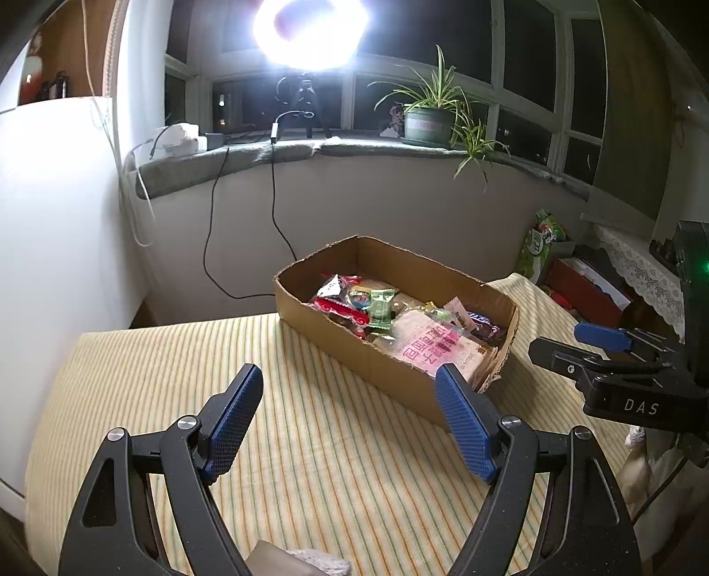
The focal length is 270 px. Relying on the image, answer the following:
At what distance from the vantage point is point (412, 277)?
14.78 inches

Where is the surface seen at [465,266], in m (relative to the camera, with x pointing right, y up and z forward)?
(0.362, 0.085, 0.800)

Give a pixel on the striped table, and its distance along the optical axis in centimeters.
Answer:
(177,363), 26.4 centimeters

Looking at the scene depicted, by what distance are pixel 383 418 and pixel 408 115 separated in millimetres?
699

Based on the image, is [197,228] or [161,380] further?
[197,228]

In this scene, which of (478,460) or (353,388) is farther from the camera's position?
(353,388)

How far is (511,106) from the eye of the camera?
1148 millimetres

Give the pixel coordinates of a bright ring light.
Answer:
(309, 26)

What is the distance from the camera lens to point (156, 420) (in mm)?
201

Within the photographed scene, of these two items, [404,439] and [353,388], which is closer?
[404,439]

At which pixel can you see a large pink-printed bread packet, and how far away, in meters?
[437, 348], 0.242 meters

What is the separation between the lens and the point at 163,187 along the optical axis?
46.1 cm

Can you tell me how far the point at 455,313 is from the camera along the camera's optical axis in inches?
12.05

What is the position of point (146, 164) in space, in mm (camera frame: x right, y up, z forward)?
(-457, 290, 431)

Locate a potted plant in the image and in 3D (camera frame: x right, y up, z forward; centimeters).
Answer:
(427, 124), at (19.8, 43.0, 57.3)

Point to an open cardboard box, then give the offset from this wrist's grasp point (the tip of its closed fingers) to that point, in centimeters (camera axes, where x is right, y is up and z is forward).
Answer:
(399, 372), offset (4.1, -3.1, 8.9)

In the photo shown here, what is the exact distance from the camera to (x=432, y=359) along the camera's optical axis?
0.23 meters

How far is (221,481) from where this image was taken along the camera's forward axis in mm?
168

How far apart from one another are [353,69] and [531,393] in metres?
1.38

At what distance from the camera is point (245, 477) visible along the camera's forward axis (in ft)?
0.58

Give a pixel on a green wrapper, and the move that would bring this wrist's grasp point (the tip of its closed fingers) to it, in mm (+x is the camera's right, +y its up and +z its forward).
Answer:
(382, 307), offset (33, 21, 141)

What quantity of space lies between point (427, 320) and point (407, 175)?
0.44m

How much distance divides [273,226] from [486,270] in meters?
0.68
